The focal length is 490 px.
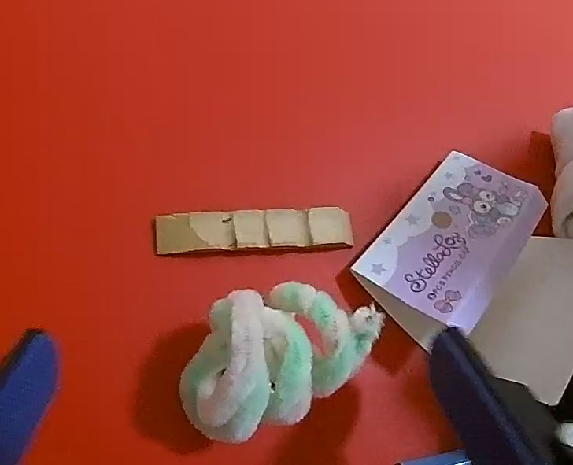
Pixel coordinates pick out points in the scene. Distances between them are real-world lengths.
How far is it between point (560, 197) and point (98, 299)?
160 mm

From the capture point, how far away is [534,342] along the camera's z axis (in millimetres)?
130

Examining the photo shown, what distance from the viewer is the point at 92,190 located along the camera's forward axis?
13.7cm

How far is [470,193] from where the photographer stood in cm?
15.2

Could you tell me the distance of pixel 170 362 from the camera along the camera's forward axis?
0.12 m

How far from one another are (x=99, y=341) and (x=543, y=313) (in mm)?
132

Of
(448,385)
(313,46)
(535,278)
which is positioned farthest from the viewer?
(313,46)

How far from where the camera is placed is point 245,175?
5.91 inches

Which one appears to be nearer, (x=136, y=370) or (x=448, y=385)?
(x=448, y=385)

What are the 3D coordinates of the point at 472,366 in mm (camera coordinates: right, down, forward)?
(39, 28, 94)

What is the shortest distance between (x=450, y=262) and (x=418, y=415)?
1.84 inches

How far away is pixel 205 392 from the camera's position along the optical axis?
0.10 metres

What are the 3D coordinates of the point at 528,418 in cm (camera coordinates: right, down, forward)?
(4.5, 3.4, 7.7)

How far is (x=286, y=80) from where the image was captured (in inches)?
6.60

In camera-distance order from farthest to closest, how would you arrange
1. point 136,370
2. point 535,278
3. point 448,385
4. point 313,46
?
point 313,46
point 535,278
point 136,370
point 448,385

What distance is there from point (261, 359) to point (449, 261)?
6.7cm

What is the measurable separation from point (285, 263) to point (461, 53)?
0.427 feet

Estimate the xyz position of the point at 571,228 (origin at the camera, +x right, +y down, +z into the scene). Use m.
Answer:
(0.103, 0.000, 0.154)

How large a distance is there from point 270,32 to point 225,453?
0.483 feet

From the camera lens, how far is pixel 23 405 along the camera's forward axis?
8.6 centimetres

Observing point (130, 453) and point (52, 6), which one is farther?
point (52, 6)

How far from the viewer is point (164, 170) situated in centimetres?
14.5

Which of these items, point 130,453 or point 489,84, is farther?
point 489,84
